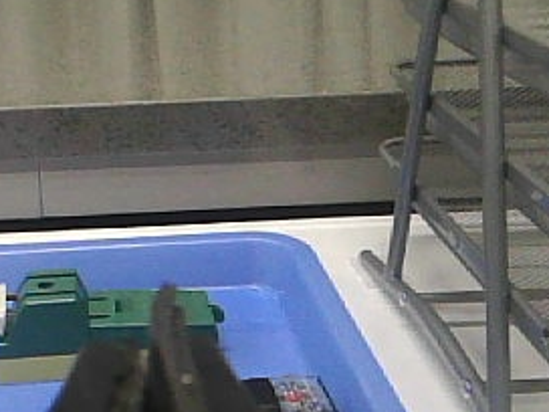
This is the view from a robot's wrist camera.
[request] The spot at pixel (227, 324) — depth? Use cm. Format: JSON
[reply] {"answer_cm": 59.3}
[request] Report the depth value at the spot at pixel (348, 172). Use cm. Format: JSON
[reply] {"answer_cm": 73.0}
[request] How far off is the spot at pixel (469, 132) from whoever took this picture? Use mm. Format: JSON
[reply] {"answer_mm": 504}
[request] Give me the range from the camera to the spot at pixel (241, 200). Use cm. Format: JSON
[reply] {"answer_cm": 72.9}
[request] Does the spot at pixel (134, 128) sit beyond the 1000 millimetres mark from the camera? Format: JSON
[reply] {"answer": false}
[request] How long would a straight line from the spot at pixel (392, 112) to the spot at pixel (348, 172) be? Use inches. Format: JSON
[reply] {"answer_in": 2.1}
